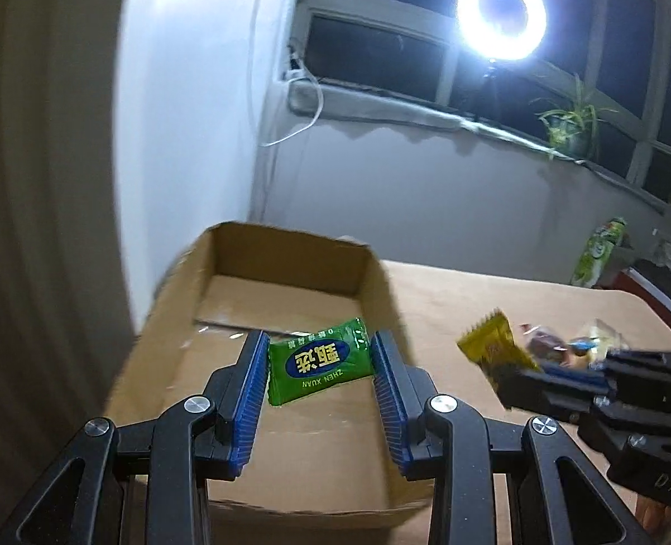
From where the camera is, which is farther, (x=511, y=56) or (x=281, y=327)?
(x=511, y=56)

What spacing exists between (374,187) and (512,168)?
0.399m

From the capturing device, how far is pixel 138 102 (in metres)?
0.136

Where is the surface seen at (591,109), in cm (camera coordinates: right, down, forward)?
(78.1, -47.1, 73.2)

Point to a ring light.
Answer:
(501, 13)

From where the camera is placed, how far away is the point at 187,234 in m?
0.304

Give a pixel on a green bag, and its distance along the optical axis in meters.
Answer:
(598, 251), 0.935 meters

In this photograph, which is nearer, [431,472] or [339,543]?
[431,472]

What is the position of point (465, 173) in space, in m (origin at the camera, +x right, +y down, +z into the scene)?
(0.340, -0.253, 0.823)

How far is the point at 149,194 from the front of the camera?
190mm

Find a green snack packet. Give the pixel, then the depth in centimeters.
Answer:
(320, 363), 11.6 centimeters

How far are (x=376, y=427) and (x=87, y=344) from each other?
0.216 m

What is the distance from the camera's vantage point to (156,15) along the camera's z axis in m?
0.126

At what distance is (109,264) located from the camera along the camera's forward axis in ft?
0.511

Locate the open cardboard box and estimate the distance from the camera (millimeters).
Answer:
(372, 282), 328 millimeters

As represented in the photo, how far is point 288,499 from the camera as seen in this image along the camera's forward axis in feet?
0.579

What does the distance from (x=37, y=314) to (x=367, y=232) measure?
784 millimetres

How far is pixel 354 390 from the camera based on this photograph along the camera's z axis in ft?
0.867

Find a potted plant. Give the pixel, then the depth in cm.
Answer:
(570, 120), 72.2 cm

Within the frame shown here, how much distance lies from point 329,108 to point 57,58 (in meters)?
0.696

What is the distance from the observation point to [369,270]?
13.39 inches

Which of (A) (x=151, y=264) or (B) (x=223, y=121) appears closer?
(A) (x=151, y=264)
